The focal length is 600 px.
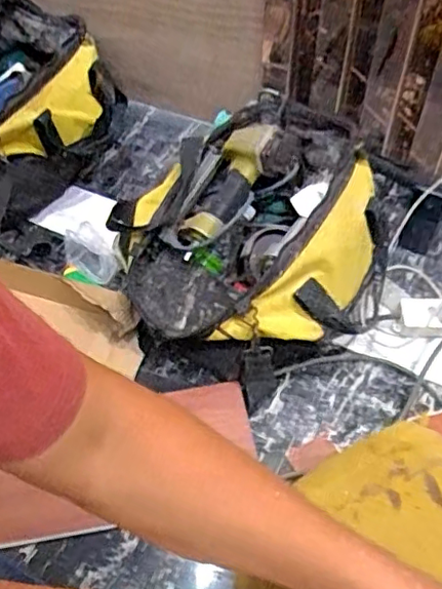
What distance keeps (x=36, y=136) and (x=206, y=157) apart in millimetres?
325

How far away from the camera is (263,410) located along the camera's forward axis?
0.903 meters

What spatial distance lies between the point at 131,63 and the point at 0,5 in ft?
0.994

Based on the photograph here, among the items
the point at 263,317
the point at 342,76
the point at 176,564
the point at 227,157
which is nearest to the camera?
the point at 176,564

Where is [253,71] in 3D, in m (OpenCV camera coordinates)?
(0.062, -0.436, 1.236)

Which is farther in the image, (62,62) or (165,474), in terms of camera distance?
(62,62)

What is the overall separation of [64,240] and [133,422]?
0.776 metres

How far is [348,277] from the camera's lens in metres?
0.893

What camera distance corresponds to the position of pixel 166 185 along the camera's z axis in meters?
1.024

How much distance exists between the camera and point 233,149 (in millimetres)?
984

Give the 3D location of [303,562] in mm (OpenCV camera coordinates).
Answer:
(56, 182, 398)

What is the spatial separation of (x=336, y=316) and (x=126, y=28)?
2.664ft

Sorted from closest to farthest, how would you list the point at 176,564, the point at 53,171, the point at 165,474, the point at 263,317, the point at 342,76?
the point at 165,474, the point at 176,564, the point at 263,317, the point at 53,171, the point at 342,76

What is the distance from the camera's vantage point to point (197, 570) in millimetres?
745

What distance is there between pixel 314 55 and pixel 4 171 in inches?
25.36

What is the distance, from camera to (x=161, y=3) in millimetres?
1226

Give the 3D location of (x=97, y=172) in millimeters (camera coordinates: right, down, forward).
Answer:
(-258, -252, 1267)

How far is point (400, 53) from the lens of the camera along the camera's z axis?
1.139 metres

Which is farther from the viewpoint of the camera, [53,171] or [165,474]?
[53,171]

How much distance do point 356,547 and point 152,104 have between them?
1.192 metres

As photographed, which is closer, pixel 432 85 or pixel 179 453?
pixel 179 453

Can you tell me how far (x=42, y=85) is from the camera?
3.764ft

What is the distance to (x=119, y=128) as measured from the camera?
1.328m
